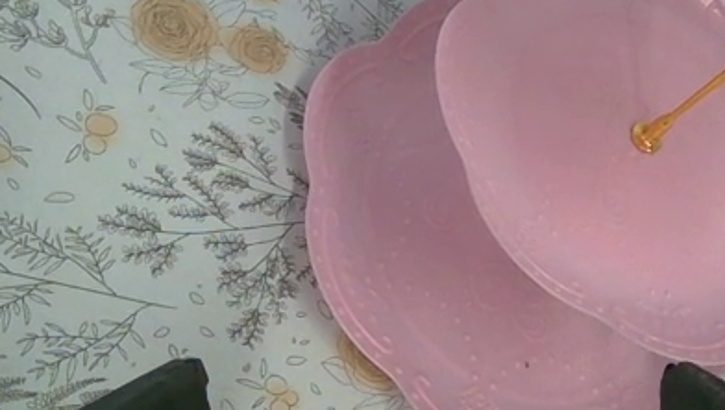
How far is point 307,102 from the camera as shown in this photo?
38.5cm

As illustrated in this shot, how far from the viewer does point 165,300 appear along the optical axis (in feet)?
1.124

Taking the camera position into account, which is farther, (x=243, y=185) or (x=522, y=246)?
(x=243, y=185)

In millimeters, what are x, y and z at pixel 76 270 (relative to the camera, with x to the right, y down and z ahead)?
(-115, 27, 335)

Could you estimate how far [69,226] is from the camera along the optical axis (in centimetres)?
34.2

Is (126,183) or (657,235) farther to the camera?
(126,183)

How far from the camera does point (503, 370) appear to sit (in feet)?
1.232

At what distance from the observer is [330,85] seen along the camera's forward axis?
39.5 centimetres

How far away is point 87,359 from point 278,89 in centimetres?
15.9

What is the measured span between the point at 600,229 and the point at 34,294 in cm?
22.4

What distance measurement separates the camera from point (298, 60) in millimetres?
417

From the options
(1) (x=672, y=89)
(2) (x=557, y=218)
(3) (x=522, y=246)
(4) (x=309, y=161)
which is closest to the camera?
(3) (x=522, y=246)

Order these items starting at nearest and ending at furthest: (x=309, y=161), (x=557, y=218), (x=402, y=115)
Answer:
(x=557, y=218), (x=309, y=161), (x=402, y=115)

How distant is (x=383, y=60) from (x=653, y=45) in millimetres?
135

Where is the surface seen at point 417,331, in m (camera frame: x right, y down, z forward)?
(0.026, 0.059, 0.366)

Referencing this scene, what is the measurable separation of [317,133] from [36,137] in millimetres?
119

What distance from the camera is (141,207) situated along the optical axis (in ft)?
1.168

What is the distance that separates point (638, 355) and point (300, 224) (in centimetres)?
19.2

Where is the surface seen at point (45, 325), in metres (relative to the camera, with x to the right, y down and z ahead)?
(-0.123, 0.048, 0.323)

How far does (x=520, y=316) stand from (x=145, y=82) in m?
0.210

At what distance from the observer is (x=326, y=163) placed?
0.379m

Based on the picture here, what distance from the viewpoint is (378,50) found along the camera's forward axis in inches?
16.33

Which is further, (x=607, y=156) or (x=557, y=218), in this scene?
(x=607, y=156)
